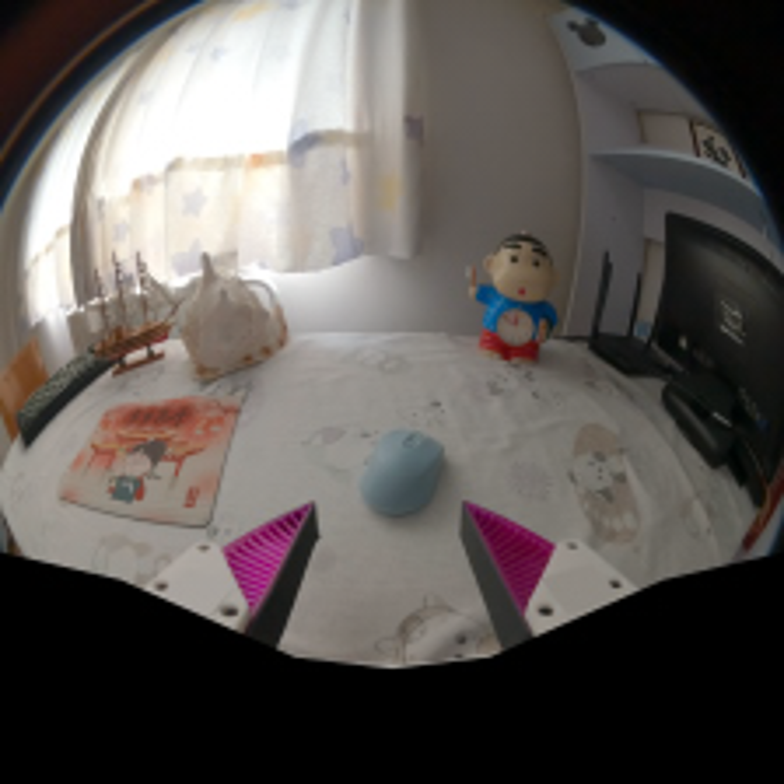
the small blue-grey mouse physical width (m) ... 0.061
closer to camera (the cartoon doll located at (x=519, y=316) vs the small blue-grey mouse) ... small blue-grey mouse
